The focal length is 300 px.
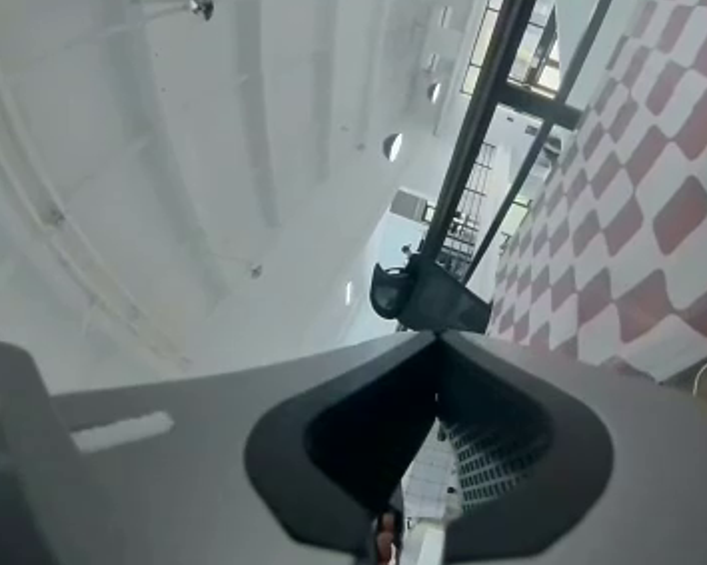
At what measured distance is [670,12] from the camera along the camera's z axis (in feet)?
0.603

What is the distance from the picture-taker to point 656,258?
0.829 ft

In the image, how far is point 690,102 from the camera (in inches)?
7.19

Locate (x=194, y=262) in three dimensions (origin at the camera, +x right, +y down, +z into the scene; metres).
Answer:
(-2.104, -0.181, 4.059)

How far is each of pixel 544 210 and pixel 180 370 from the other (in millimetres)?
5008

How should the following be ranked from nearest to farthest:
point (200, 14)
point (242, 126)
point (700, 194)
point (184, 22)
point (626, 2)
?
point (700, 194) < point (626, 2) < point (200, 14) < point (184, 22) < point (242, 126)

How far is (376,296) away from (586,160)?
1167 millimetres

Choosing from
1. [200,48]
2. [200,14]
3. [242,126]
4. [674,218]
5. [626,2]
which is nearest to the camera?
[674,218]

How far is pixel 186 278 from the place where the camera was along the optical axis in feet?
13.313

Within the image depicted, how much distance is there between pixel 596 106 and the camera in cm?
47.0

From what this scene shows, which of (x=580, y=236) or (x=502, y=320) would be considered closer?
(x=580, y=236)

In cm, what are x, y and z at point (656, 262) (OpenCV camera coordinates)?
(35.5, 0.2, 25.2)

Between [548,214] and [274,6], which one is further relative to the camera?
[274,6]

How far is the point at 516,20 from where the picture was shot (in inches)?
19.46

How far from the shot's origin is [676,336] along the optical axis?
21.3 cm

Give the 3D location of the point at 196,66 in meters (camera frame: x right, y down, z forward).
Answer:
(-1.793, -2.067, 2.623)

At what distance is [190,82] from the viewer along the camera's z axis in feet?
8.838

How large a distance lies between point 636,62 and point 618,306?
1.594 ft

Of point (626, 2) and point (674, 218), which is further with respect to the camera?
point (626, 2)

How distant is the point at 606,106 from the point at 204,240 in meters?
4.406

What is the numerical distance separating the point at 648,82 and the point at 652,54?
65mm

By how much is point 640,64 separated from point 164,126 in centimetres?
370.6

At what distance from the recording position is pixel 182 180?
3.334m
